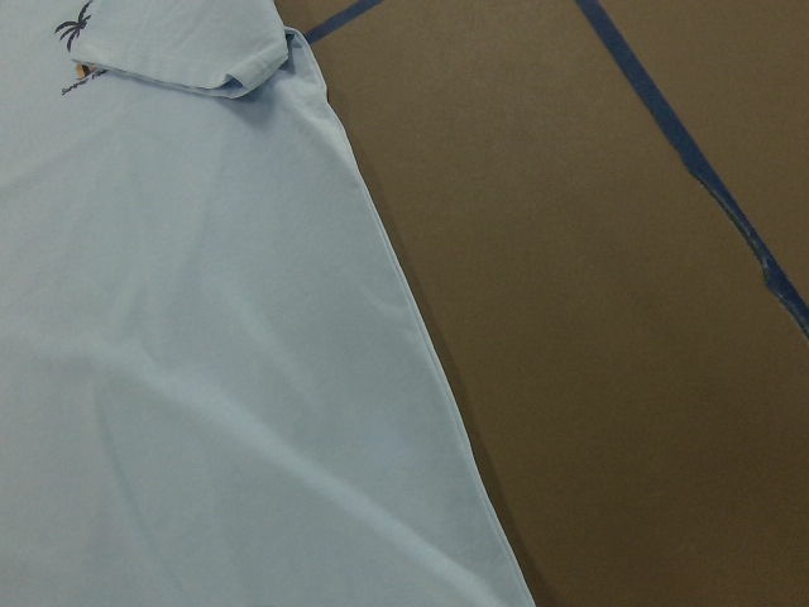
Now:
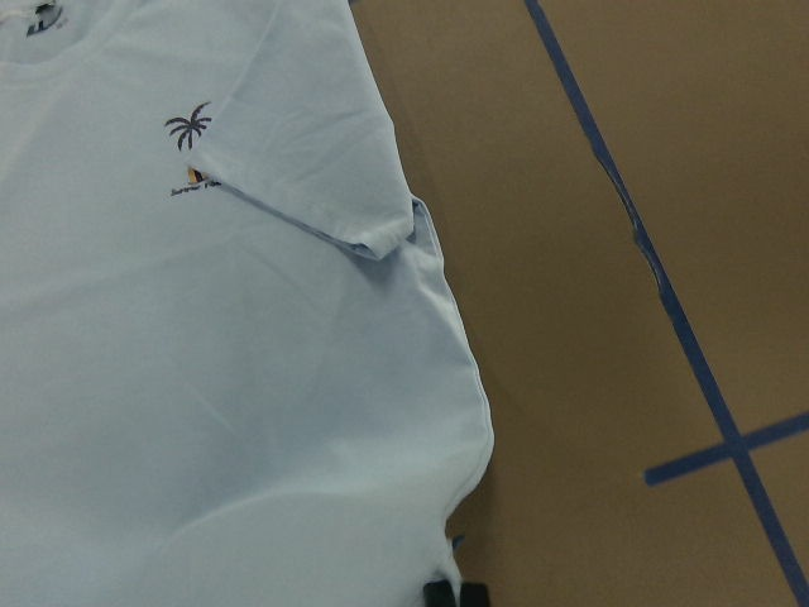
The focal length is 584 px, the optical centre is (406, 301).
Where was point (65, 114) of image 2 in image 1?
[35, 201]
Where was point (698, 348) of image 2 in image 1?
out of view
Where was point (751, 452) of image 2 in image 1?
out of view
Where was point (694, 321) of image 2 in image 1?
out of view
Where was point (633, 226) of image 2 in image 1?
[762, 265]
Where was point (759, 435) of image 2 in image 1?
out of view
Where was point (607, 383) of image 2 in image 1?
[752, 509]
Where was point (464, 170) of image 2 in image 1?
[505, 211]
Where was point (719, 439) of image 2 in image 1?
out of view
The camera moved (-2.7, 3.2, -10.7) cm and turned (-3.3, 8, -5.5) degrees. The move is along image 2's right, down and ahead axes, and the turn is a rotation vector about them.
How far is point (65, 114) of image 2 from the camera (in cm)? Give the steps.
In image 1: (35, 201)
Lens distortion: small
Without the rotation = (35, 201) rotated by (3.3, -8, 5.5) degrees = (-83, 109)
Disparity in x = -83 - 65 = -148 px
Pixels from centre = -83 - 406 = -489 px
Depth = (focal length * move right - pixels from centre * move ahead) / disparity = (584 * (-2.7) - (-489) * (-10.7)) / (-148) = (-1576.8 - 5232.3) / (-148) = -6809.1 / (-148) = 46.0 cm
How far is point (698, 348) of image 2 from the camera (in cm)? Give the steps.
In image 1: out of view, so can't triangulate
Estimated depth: about 37.1 cm
